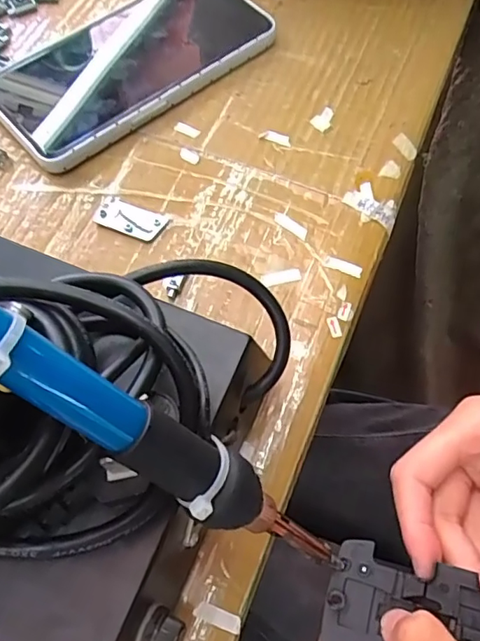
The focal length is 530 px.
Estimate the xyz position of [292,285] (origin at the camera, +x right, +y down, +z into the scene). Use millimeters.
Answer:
(26, -17, 264)

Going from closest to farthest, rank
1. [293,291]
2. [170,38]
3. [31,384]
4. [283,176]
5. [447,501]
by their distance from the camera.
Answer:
[31,384]
[447,501]
[293,291]
[283,176]
[170,38]

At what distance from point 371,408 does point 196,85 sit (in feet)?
0.977

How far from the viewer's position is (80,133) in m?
0.289

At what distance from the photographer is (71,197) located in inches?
11.22

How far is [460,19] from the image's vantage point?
1.142 ft

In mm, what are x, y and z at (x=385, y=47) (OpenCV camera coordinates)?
(89, -168, 332)

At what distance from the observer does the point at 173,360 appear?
16.5 cm

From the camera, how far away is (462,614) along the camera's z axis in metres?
0.201

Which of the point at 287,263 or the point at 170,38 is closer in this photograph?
the point at 287,263

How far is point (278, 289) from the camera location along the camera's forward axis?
10.35 inches

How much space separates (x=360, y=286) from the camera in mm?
267

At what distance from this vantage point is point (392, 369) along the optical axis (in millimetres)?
851

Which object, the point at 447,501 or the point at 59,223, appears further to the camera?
the point at 59,223

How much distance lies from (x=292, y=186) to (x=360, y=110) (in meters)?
0.068

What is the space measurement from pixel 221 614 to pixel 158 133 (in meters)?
0.243

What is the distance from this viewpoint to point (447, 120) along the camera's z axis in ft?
1.487

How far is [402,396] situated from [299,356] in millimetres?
675

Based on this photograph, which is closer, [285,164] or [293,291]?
[293,291]

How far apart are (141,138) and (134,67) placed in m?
0.047

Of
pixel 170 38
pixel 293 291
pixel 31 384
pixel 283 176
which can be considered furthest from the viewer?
pixel 170 38

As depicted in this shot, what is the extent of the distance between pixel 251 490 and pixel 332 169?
190 millimetres

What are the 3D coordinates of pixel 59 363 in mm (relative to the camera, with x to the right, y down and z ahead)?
(-42, 10, 125)
